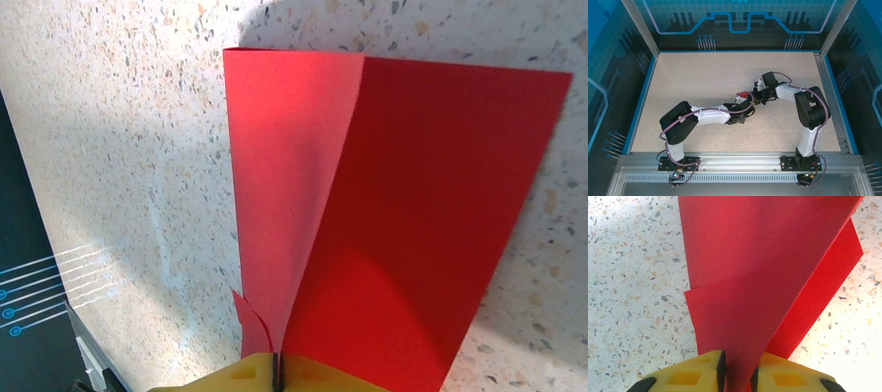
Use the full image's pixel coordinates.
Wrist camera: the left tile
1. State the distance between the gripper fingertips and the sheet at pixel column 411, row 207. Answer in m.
The sheet at pixel column 411, row 207 is 0.050 m away.
